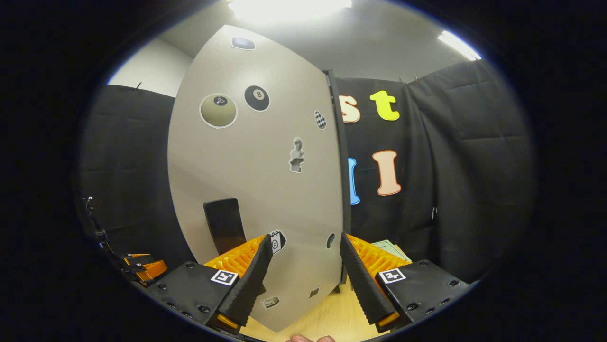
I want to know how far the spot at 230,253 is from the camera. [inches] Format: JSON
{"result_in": 3.8}
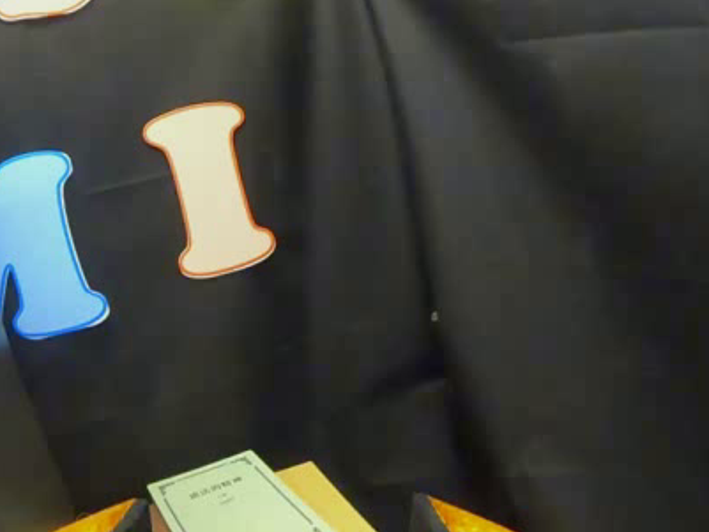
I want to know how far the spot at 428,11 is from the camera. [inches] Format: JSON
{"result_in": 22.3}
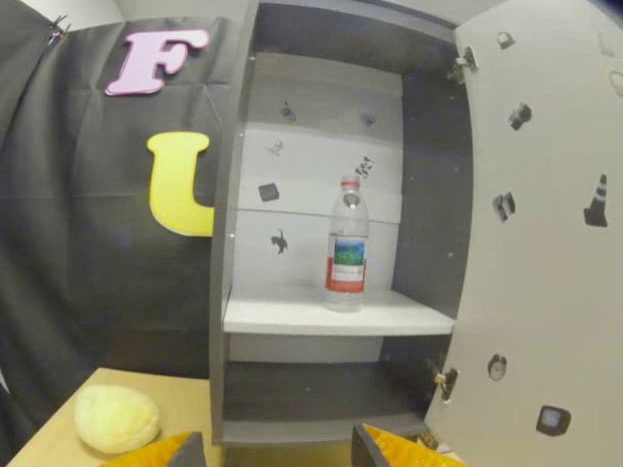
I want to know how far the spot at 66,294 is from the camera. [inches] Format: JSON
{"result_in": 26.6}
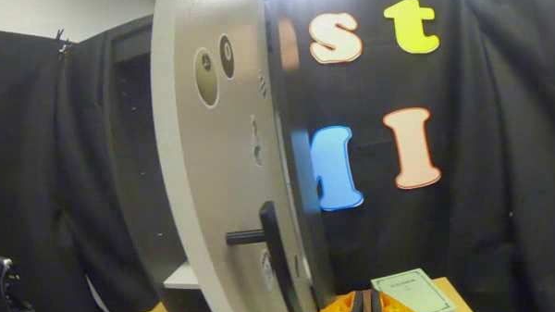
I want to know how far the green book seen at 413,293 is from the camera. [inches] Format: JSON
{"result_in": 16.3}
